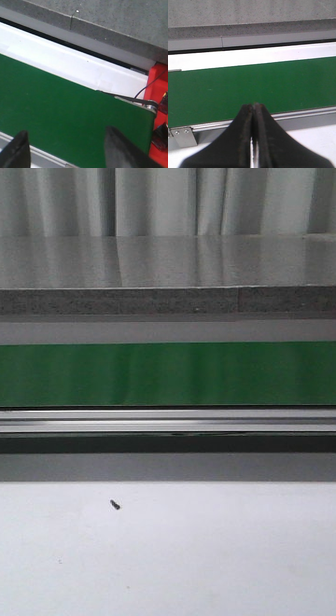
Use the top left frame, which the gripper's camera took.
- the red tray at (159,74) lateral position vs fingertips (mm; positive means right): +216
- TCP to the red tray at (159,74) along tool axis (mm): 385
